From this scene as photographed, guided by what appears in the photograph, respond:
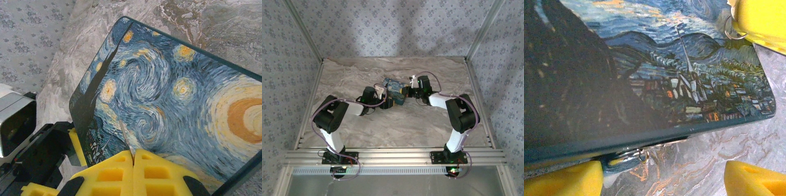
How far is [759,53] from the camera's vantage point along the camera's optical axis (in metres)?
0.330

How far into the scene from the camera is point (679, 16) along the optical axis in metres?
0.084

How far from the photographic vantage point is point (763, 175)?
71 mm

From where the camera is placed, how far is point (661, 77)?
0.064 meters

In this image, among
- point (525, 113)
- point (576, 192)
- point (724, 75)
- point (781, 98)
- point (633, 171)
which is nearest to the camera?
point (525, 113)

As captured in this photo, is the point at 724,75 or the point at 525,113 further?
the point at 724,75

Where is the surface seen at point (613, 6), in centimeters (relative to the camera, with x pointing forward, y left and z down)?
(6.3, 1.4, -3.1)

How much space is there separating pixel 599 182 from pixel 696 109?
0.059 meters

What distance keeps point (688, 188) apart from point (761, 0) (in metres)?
0.134

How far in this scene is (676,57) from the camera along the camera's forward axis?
7.3 cm

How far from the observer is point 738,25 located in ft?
0.321

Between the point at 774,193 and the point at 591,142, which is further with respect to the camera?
the point at 774,193

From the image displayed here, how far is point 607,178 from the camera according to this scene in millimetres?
115

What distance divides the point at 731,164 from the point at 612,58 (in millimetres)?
69

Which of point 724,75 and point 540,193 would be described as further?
point 724,75

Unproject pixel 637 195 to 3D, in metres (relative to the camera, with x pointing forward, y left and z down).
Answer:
(0.121, 0.011, 0.064)

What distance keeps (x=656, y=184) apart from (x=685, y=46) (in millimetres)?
99

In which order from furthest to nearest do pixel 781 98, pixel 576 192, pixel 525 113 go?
pixel 781 98
pixel 576 192
pixel 525 113

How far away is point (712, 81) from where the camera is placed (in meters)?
0.082

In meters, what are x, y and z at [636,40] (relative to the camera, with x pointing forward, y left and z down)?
(0.064, 0.006, -0.020)

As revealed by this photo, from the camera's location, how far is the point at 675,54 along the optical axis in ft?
0.240
